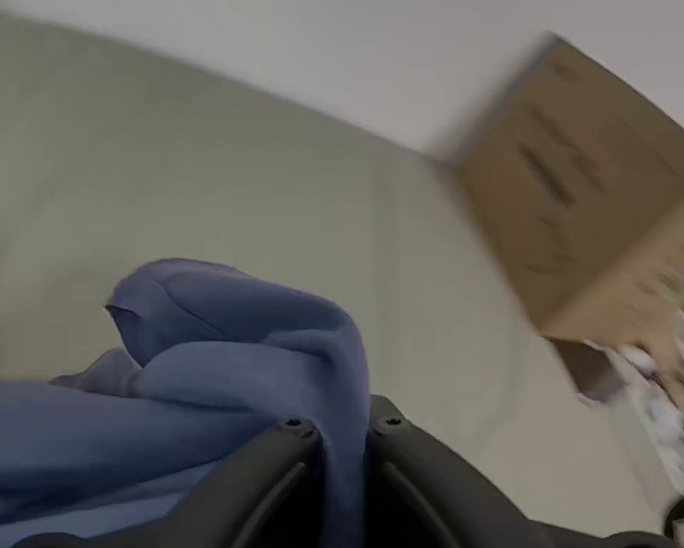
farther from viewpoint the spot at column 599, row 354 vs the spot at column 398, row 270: the spot at column 599, row 354
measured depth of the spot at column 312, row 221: 64.5 centimeters
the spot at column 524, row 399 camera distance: 62.3 centimeters
